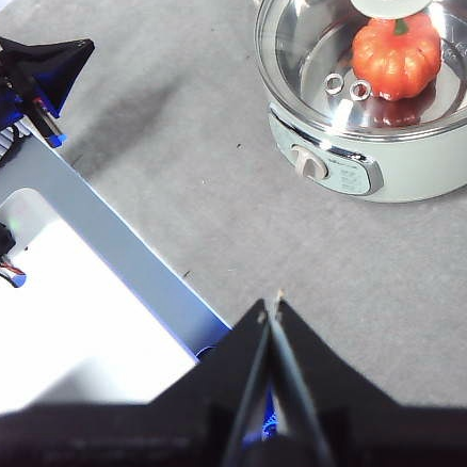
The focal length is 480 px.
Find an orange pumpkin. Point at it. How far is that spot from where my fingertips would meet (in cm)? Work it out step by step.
Where the fingertips would meet: pixel (270, 310), depth ≈ 13.4 cm
Orange pumpkin: pixel (397, 53), depth ≈ 41.3 cm
Ahead = object depth - fingertip depth = 41.3 - 13.4 = 27.9 cm
Right of the fingertips ≈ 10.8 cm
Down from the fingertips ≈ -16.7 cm
Straight-line distance = √(ahead² + right² + down²) = √(27.9² + 10.8² + (-16.7)²) = 34.3 cm
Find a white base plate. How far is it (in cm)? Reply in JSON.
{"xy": [48, 326], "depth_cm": 52.0}
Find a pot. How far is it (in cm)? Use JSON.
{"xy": [423, 145], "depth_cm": 36.3}
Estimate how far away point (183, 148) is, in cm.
56.7
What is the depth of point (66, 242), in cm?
55.4
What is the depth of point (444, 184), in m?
0.43
